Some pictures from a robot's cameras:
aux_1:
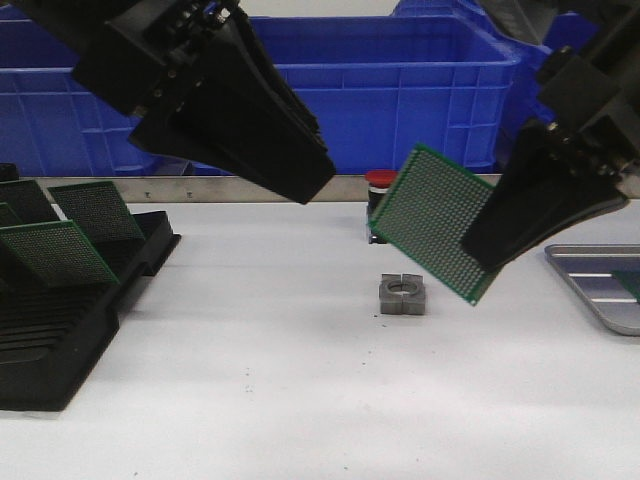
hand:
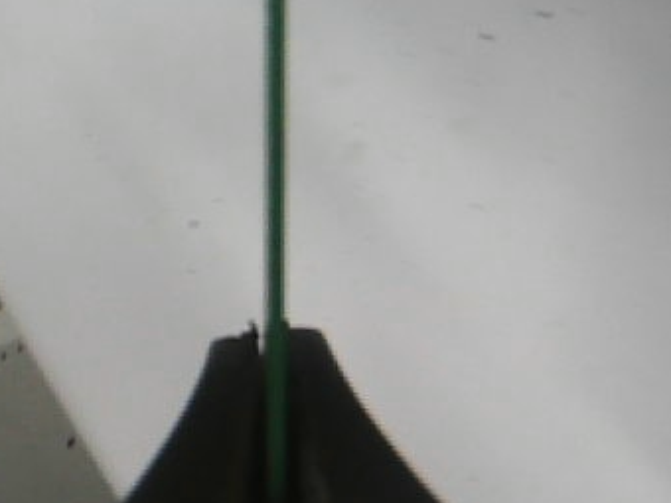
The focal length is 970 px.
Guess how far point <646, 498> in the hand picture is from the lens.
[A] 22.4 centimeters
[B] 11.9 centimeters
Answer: [A]
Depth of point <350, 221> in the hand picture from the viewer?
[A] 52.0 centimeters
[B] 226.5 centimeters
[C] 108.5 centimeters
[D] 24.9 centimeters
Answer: [D]
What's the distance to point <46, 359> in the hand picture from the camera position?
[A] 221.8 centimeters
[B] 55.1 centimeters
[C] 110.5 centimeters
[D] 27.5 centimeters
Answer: [D]
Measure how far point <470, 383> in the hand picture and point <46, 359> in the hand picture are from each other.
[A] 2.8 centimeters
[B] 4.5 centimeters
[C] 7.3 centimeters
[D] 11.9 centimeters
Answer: [D]
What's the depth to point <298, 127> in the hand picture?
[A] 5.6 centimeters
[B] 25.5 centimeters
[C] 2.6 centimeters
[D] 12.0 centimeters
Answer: [B]
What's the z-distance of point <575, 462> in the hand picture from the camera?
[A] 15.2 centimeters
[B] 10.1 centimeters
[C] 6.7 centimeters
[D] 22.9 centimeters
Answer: [D]
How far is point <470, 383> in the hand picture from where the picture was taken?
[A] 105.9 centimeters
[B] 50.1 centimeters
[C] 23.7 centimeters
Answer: [C]
